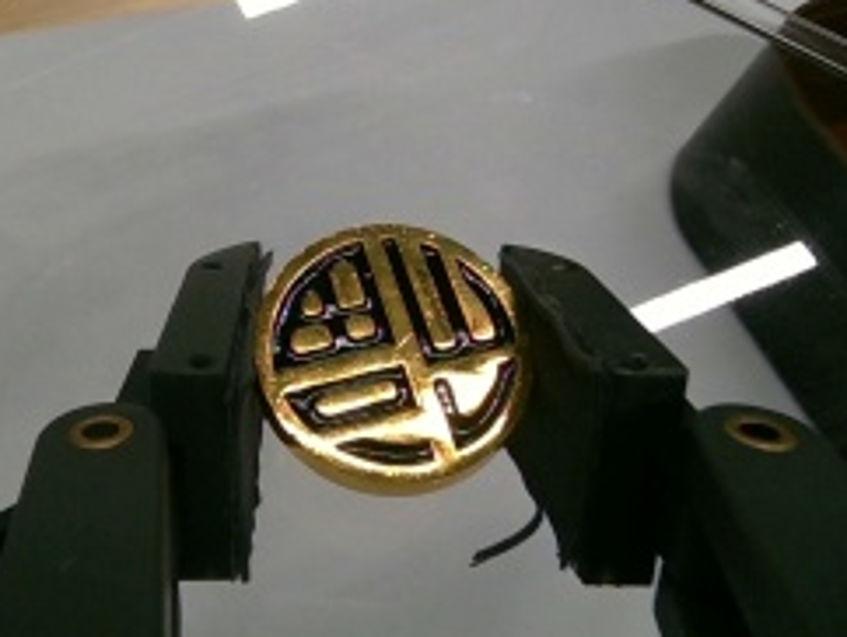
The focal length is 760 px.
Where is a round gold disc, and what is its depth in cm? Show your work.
Pixel: (390, 337)
Opposite edges: (262, 380), (521, 337)
Apparent span = √((521 − 262)² + (380 − 337)²) = 263 px
Actual span ≈ 3.1 cm
Depth = focal length × actual span ÷ apparent span = 760 × 3.1 ÷ 263 = 9.0 cm
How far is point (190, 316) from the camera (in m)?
0.08
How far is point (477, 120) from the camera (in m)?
0.28
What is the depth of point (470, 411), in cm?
8.5
